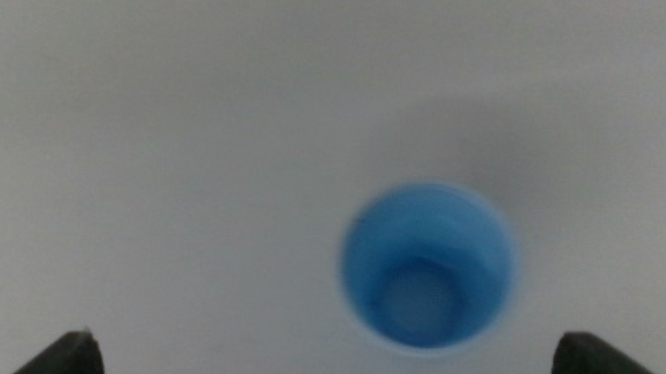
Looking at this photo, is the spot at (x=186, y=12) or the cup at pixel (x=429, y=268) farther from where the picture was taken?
spot at (x=186, y=12)
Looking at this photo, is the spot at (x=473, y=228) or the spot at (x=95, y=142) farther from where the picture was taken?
spot at (x=95, y=142)
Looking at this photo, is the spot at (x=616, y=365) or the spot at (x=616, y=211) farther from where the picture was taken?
spot at (x=616, y=211)
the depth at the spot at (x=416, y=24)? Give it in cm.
41.0
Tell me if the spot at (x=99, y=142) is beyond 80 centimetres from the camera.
no
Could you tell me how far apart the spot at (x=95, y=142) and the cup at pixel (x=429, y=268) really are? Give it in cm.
19.3
